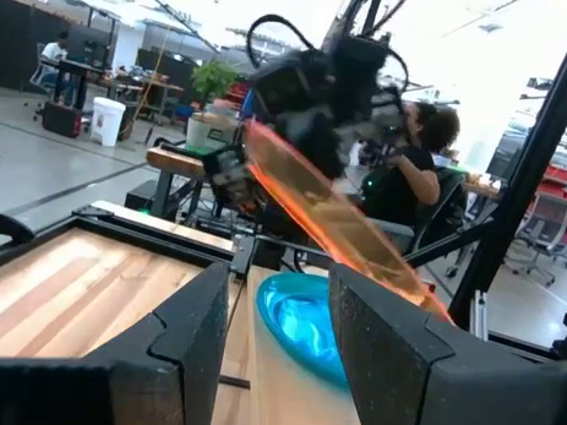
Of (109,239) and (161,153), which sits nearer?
(109,239)

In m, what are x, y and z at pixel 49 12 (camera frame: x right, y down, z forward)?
(-3.193, -2.730, 5.095)

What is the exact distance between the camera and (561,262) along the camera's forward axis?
5.043 metres

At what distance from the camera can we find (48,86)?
17.471 ft

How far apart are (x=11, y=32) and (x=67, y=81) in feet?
3.411

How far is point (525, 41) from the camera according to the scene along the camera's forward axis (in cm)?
425.9

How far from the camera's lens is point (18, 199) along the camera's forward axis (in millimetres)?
2908

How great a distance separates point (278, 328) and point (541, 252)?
5510 mm

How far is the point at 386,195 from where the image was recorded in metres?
1.902

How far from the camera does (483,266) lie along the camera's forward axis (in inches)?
28.25

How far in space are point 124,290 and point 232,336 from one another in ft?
0.574

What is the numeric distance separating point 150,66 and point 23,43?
1.843 meters

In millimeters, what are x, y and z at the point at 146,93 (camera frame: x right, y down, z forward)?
(-1913, -1653, 5353)

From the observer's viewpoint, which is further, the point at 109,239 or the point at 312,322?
the point at 109,239

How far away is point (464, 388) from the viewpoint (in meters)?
0.054

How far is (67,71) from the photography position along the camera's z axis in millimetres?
5219

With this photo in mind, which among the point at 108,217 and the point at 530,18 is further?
the point at 530,18

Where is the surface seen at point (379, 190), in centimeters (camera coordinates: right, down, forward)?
(44.4, -10.4, 191.9)

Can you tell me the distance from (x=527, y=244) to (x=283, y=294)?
5.404 meters

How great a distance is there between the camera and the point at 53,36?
5.175m

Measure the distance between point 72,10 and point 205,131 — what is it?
4.403 meters

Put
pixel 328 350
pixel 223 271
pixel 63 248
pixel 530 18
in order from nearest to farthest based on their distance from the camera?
pixel 223 271
pixel 328 350
pixel 63 248
pixel 530 18

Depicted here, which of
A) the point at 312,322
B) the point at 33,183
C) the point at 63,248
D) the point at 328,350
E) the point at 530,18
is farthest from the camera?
the point at 530,18
